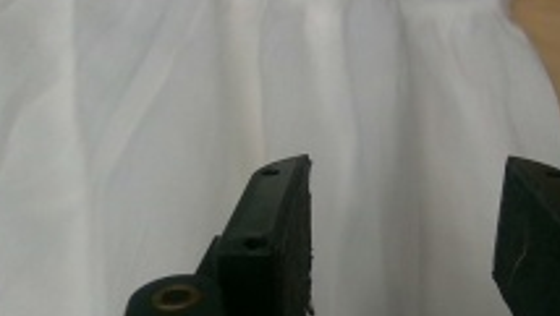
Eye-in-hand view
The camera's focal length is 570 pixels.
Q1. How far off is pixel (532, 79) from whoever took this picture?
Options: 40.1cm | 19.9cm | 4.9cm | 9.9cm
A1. 19.9cm

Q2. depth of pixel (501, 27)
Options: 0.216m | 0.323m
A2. 0.216m

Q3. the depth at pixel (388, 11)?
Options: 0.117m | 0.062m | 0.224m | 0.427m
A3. 0.224m

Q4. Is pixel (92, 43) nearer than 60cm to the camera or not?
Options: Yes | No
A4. Yes

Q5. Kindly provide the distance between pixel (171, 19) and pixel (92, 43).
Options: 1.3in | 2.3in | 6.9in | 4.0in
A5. 1.3in

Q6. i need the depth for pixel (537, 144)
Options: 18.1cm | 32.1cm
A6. 18.1cm

